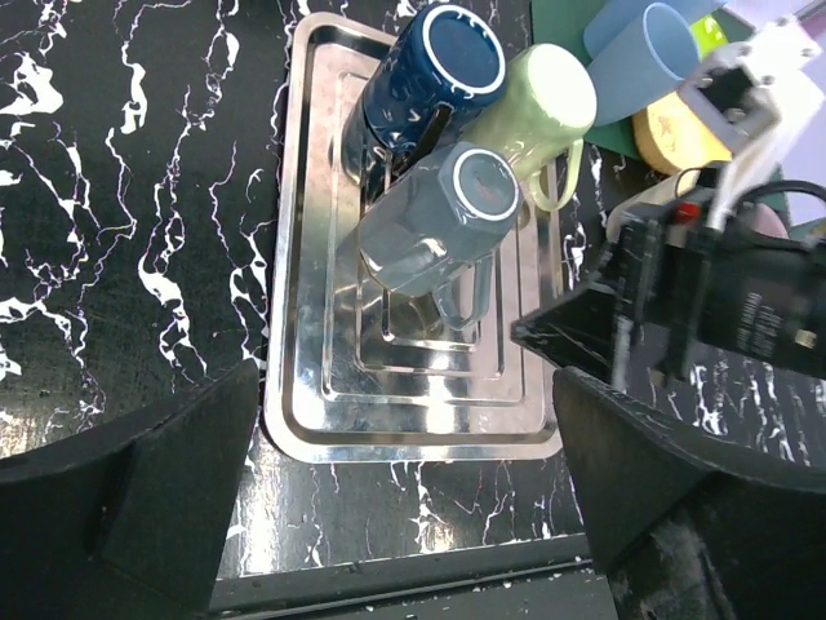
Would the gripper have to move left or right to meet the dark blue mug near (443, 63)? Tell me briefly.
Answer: Looks like right.
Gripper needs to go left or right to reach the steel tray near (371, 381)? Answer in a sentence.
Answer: The answer is left.
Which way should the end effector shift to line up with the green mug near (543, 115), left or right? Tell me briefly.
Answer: Hmm, right.
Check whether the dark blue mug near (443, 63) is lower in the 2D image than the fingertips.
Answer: No.
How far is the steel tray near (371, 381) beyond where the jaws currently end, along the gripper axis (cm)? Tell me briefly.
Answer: Looks like 12 centimetres.
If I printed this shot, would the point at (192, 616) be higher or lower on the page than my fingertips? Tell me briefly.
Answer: In the shot, the point at (192, 616) appears lower than the fingertips.
